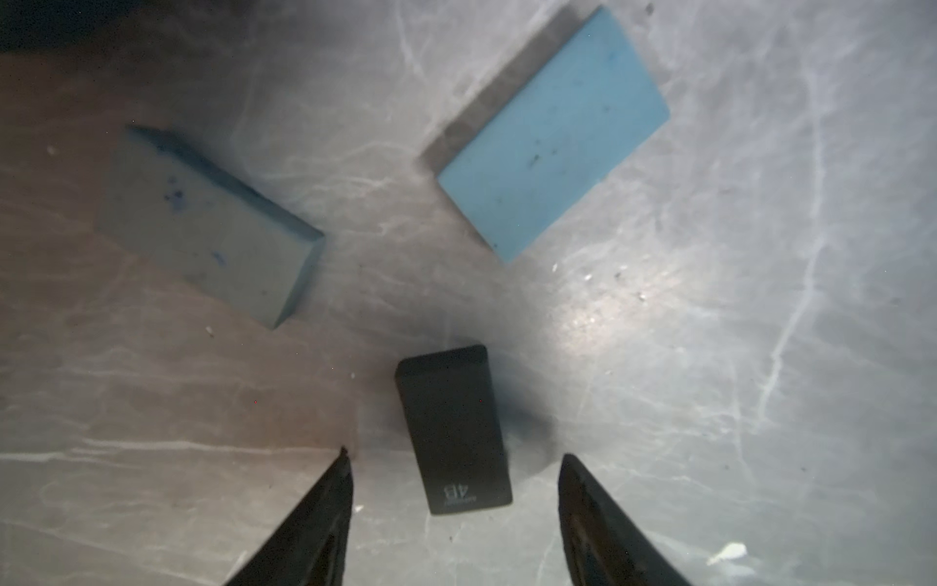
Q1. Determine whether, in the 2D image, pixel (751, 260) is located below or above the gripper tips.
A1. Pixel (751, 260) appears above the gripper tips in the 2D image.

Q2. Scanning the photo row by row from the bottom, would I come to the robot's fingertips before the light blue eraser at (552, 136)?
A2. Yes.

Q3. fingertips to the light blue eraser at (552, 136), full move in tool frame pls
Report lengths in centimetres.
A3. The fingertips need to go 1.9 centimetres right, 8.4 centimetres up and 1.2 centimetres forward.

